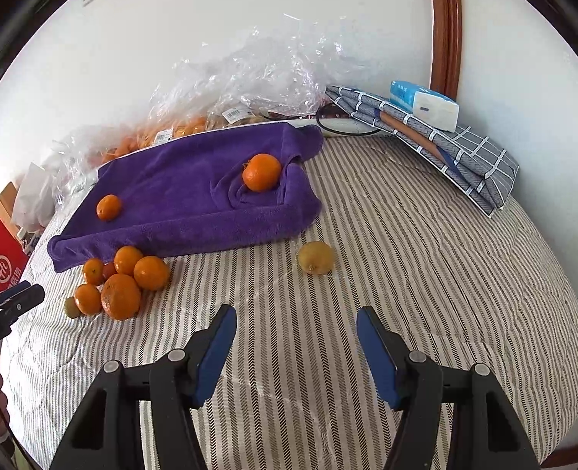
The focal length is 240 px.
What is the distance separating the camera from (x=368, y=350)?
91 mm

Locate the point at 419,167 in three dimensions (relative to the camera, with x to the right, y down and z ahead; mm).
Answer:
(184, -99, 290)

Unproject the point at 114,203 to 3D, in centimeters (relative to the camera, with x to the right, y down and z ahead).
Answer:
(-24.0, -4.8, 25.9)

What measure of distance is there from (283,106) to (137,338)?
14.23 inches

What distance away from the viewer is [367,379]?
0.12 meters

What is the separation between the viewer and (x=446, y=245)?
0.633 feet

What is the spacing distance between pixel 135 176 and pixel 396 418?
1.472 ft

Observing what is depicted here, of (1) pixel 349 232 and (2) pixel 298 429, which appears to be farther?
(1) pixel 349 232

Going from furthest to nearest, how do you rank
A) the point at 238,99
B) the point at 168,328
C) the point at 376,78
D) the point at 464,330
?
the point at 376,78
the point at 238,99
the point at 168,328
the point at 464,330

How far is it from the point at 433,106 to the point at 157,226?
414mm

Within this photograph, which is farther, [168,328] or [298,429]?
[168,328]

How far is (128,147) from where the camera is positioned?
41.4 centimetres

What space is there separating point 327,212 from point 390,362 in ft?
0.59

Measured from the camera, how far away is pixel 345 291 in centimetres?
17.4

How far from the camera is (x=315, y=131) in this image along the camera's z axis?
31.1 cm

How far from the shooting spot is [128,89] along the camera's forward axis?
37.4cm

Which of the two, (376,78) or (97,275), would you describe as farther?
(376,78)

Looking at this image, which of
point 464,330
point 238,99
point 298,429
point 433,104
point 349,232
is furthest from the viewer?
point 238,99

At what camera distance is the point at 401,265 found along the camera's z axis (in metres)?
0.18

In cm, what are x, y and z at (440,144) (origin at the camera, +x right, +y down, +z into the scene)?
(18.5, -11.5, 23.2)

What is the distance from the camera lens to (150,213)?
0.858 feet

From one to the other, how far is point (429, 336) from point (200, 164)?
34.2 centimetres

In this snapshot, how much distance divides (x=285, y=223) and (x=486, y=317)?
19.4 centimetres
